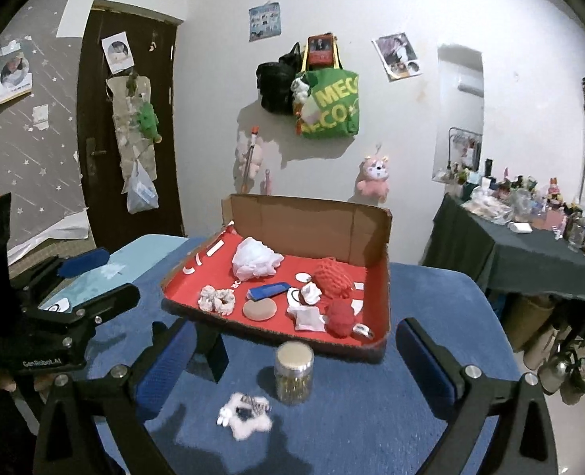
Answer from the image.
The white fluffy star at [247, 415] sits 8.5in from the camera.
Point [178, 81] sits 53.8in from the camera.
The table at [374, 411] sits 8.7in from the camera.
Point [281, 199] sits 20.2in from the camera.
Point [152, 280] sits 18.2in from the camera.
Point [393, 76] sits 40.3in from the camera.
